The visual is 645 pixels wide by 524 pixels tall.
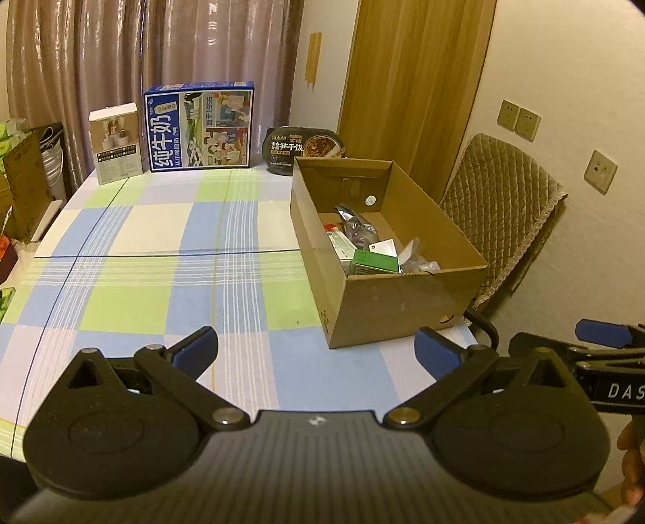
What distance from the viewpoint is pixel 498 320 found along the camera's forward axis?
90.1 cm

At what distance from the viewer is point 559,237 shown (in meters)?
0.654

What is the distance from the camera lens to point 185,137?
2.207 feet

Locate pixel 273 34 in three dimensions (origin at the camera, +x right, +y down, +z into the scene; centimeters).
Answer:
(-22.9, -114.1, 122.8)

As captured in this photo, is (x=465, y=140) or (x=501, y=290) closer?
(x=501, y=290)

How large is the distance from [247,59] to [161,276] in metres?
1.373

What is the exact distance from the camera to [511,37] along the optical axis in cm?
64.3

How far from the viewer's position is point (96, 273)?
42.4 cm

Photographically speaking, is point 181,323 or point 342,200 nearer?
point 181,323

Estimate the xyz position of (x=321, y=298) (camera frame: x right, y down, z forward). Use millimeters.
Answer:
(5, 58, 415)

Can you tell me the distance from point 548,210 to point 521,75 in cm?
45.8

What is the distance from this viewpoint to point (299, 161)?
55.5 centimetres

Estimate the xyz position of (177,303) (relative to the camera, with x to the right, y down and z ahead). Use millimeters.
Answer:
(-208, 70, 410)

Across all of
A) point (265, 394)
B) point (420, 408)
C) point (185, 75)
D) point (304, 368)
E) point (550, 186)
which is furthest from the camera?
point (185, 75)

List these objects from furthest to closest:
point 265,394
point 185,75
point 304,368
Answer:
1. point 185,75
2. point 304,368
3. point 265,394

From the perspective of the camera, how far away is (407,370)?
1.228ft

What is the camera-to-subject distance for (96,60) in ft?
3.294

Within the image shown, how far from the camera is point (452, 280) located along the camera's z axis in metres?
0.353

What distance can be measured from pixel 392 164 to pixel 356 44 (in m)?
0.430

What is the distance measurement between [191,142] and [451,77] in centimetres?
85.1

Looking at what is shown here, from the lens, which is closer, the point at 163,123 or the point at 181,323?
the point at 181,323

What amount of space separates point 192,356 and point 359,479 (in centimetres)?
9.3

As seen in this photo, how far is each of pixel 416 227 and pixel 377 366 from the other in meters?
0.280
